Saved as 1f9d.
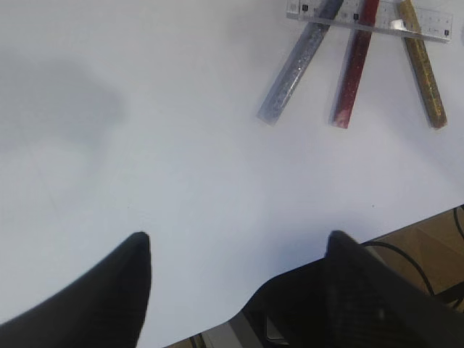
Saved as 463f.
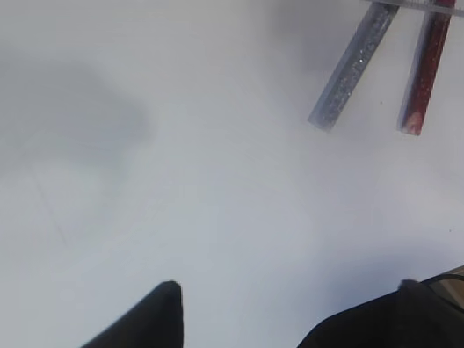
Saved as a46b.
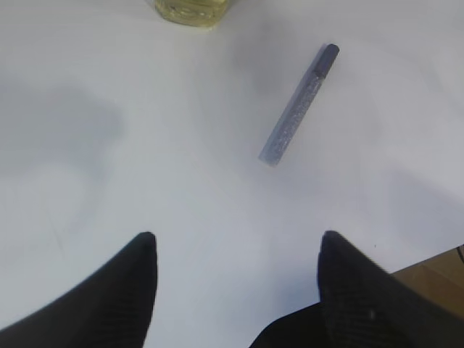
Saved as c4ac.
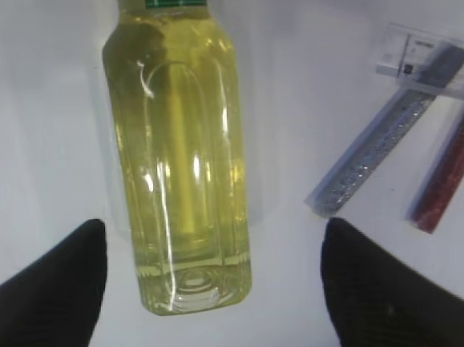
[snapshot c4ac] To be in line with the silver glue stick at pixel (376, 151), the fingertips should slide 10.0 centimeters to the right.
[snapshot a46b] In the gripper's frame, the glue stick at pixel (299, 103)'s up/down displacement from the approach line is 0.3 centimeters up.
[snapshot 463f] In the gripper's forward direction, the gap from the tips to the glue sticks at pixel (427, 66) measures 24.3 centimeters.
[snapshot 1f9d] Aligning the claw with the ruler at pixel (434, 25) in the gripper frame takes 19.2 centimeters to the right and 7.2 centimeters up.
